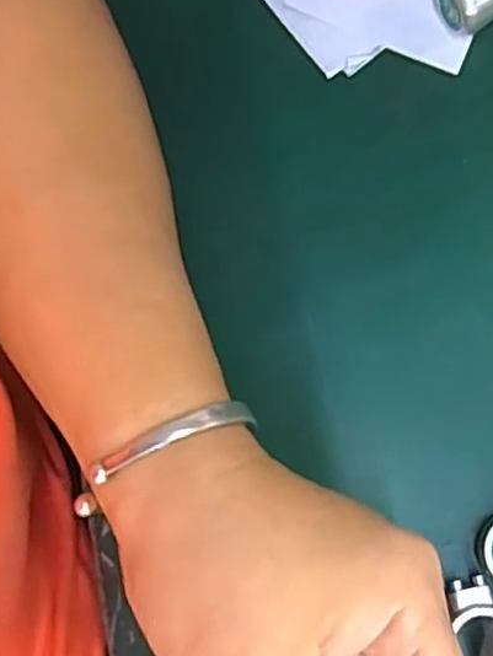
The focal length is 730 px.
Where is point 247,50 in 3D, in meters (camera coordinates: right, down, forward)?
(0.002, -0.112, 0.301)

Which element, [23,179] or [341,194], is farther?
[341,194]

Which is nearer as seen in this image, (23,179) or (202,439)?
(202,439)

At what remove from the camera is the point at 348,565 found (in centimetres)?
17.2

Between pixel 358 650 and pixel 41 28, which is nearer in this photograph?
pixel 358 650

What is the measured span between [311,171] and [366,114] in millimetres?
31

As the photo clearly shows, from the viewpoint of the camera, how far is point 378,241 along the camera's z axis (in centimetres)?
27.4

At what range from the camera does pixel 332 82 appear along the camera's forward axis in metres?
0.288

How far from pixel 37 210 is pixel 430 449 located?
15.1 cm

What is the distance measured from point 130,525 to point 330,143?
0.546 feet

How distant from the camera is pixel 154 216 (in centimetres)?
22.6

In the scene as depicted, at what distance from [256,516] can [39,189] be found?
111 mm

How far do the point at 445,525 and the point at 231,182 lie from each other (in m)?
0.151

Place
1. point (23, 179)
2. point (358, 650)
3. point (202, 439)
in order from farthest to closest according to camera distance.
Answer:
point (23, 179), point (202, 439), point (358, 650)

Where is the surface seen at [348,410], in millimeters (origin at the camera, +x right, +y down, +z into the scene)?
(38, 30, 263)

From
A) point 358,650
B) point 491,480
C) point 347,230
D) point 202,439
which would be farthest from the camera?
point 347,230

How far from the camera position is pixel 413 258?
0.269 m

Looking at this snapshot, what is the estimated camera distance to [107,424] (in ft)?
0.647

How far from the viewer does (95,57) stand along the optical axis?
0.780 ft

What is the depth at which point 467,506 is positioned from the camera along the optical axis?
0.248m

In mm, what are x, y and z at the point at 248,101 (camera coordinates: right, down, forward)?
(2, -90, 295)

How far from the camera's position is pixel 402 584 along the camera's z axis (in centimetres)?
17.2

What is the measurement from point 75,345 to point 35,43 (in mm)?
91
